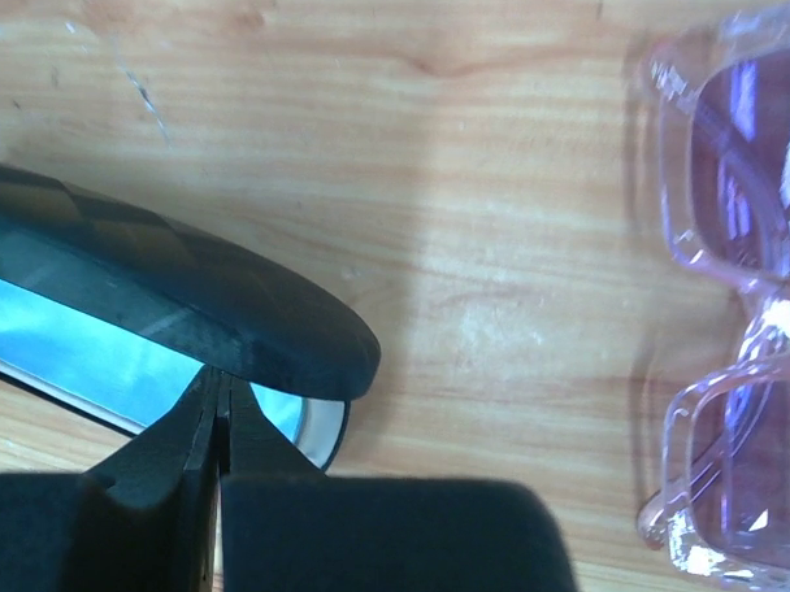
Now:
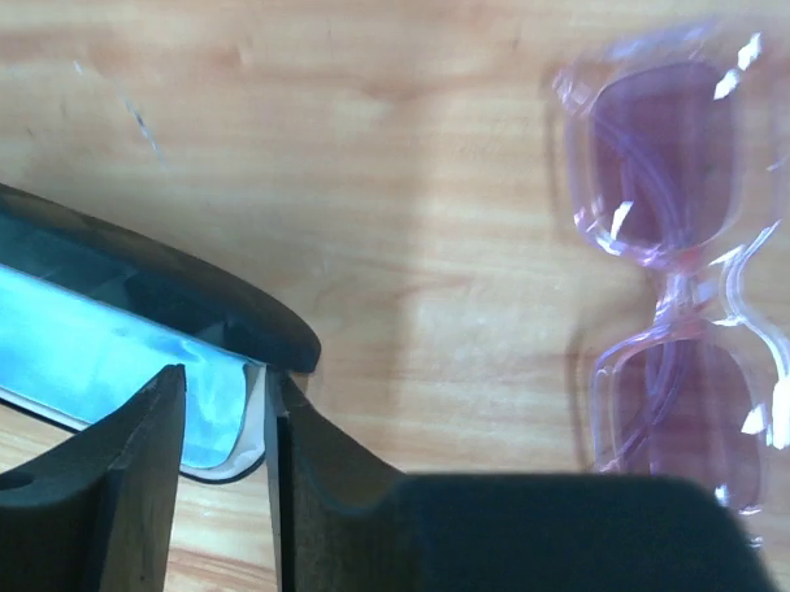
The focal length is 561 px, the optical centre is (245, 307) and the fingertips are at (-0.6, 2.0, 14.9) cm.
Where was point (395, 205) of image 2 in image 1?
[441, 201]
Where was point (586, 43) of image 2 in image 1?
[691, 12]
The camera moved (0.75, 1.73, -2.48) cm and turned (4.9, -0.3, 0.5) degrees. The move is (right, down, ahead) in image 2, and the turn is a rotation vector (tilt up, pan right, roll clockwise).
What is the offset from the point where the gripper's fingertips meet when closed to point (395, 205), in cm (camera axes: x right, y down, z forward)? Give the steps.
In image 1: (441, 201)
Lens distortion: small
Corrected for the turn = (441, 201) rotated by (-4.9, 0.3, -0.5) degrees = (441, 248)
Parallax in x = 441 - 395 = 46 px
Pixels from centre = 441 - 245 = 196 px
Depth = (focal length * move right - pixels from centre * move ahead) / parallax = (561 * 0.75 - 196 * (-2.48)) / 46 = (420.75 - (-486.08)) / 46 = 906.83 / 46 = 19.7 cm
Right of the camera = (x - centre x) * depth / focal length = (395 - 245) * 19.7 / 561 = 5.3 cm
Down from the camera = (y - centre y) * depth / focal length = (205 - 307) * 19.7 / 561 = -3.6 cm
Offset = (right, down, depth) - fingertips = (5.3, -3.6, 19.7) - (-0.6, 2.0, 14.9) = (5.9, -5.6, 4.8) cm
Between the fingers? no
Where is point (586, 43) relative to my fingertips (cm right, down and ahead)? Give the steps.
In image 1: (691, 12)
Lens distortion: small
Corrected for the turn = (691, 12) rotated by (-4.9, 0.3, -0.5) degrees = (676, 66)
Parallax in x = 676 - 586 = 90 px
Pixels from centre = 676 - 245 = 431 px
Depth = (focal length * move right - pixels from centre * move ahead) / parallax = (561 * 0.75 - 431 * (-2.48)) / 90 = (420.75 - (-1068.88)) / 90 = 1489.63 / 90 = 16.6 cm
Right of the camera = (x - centre x) * depth / focal length = (586 - 245) * 16.6 / 561 = 10.1 cm
Down from the camera = (y - centre y) * depth / focal length = (43 - 307) * 16.6 / 561 = -7.8 cm
Offset = (right, down, depth) - fingertips = (10.1, -7.8, 16.6) - (-0.6, 2.0, 14.9) = (10.7, -9.8, 1.7) cm
Between the fingers? no
